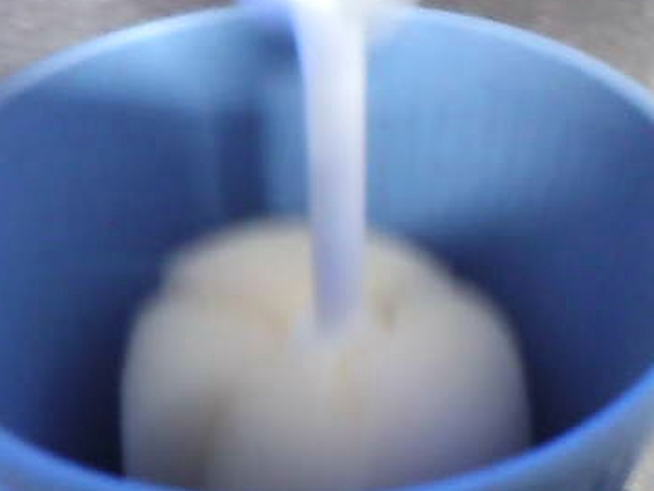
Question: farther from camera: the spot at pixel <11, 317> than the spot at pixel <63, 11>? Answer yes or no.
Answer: no

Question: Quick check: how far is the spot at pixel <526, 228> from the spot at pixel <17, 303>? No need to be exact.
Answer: around 63mm

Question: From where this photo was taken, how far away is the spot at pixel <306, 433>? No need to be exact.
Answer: around 98mm

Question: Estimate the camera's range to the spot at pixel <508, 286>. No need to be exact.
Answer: around 113mm

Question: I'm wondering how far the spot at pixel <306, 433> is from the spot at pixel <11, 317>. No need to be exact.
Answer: around 36mm

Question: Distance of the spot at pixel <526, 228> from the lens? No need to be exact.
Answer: around 107mm

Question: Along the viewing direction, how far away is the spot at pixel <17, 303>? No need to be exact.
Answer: around 94mm

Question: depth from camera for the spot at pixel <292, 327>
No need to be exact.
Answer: around 109mm

